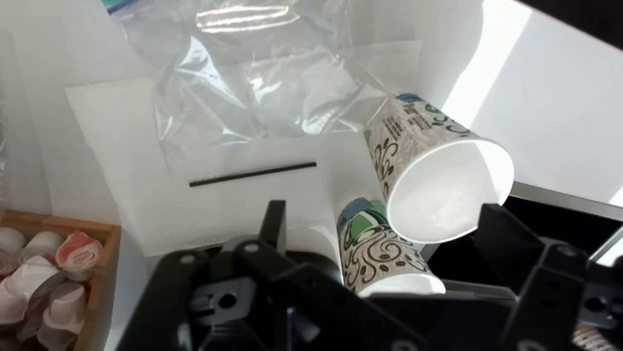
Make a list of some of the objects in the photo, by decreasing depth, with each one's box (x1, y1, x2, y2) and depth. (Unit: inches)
white paper sheet: [67, 78, 381, 255], 13.6 in
wooden box: [1, 210, 121, 351], 12.5 in
clear plastic bag: [0, 72, 9, 219], 12.5 in
white paper sheet: [0, 28, 52, 214], 12.4 in
patterned paper cup: [337, 198, 445, 296], 11.9 in
white paper sheet: [348, 40, 422, 93], 11.8 in
patterned paper cup: [365, 94, 514, 243], 10.3 in
white paper sheet: [0, 0, 144, 224], 10.0 in
clear plastic bag: [112, 0, 387, 170], 7.9 in

